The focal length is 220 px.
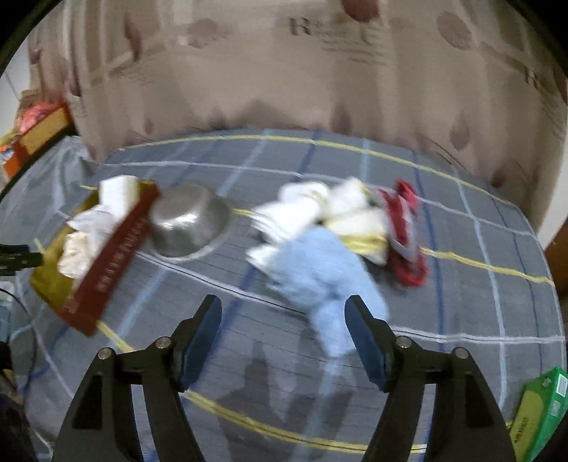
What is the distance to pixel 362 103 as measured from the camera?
1.123ft

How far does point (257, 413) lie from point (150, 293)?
167mm

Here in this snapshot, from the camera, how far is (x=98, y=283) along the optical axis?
0.18 m

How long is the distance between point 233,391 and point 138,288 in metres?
0.16

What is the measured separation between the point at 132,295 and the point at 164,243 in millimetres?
75

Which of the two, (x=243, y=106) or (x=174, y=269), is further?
(x=243, y=106)

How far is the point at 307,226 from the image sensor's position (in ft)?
0.71

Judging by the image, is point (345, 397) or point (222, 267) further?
point (222, 267)

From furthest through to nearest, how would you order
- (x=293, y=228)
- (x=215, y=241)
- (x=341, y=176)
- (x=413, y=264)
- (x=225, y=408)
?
(x=341, y=176)
(x=215, y=241)
(x=293, y=228)
(x=413, y=264)
(x=225, y=408)

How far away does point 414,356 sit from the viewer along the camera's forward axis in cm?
6.2

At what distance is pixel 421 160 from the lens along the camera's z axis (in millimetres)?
358

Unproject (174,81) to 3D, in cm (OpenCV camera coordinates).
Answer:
(-26.5, -39.1, 38.2)

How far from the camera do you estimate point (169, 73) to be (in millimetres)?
360

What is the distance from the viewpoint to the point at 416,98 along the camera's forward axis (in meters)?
0.30

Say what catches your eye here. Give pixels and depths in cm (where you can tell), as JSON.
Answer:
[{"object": "red cloth", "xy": [405, 235], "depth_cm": 15.1}, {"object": "green box", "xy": [540, 405]}, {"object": "red outer wall", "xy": [107, 263], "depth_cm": 19.7}, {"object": "light blue cloth", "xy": [323, 274], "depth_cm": 14.8}]

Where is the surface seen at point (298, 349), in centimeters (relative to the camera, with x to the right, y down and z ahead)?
(1.3, 9.1, 16.8)

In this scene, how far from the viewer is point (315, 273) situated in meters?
0.15

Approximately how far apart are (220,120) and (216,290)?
42.2cm
